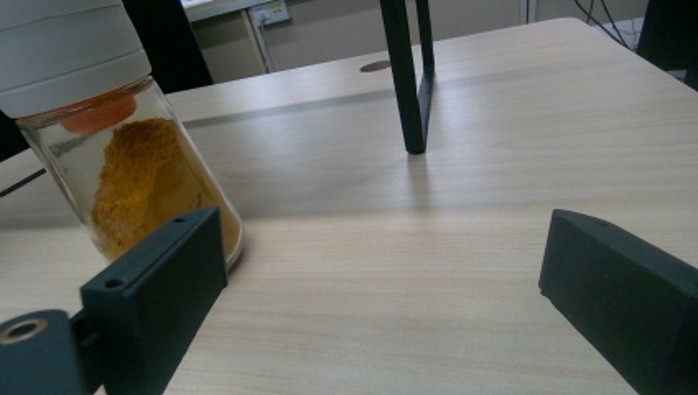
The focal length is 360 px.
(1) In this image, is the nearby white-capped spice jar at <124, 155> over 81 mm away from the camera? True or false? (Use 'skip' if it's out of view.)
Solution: True.
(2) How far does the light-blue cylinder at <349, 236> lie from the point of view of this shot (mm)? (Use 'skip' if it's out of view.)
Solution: skip
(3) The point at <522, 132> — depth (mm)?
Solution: 206
